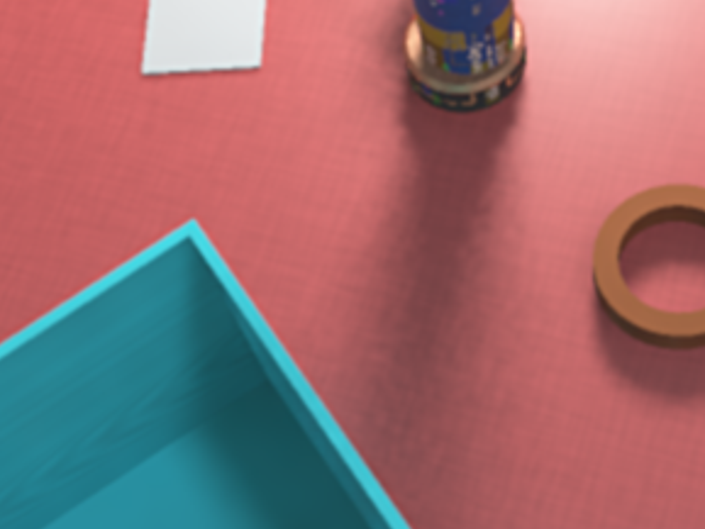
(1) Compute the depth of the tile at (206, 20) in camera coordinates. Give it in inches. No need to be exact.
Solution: about 44 inches
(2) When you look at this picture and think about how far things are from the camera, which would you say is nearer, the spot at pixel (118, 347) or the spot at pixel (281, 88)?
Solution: the spot at pixel (118, 347)
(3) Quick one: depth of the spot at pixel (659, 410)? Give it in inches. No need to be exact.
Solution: about 37 inches
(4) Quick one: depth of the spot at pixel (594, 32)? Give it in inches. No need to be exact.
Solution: about 42 inches
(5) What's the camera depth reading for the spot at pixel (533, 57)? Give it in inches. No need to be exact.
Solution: about 42 inches
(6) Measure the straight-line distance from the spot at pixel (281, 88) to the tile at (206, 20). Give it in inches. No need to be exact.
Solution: about 3 inches
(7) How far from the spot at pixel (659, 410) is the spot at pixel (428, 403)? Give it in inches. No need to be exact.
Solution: about 6 inches
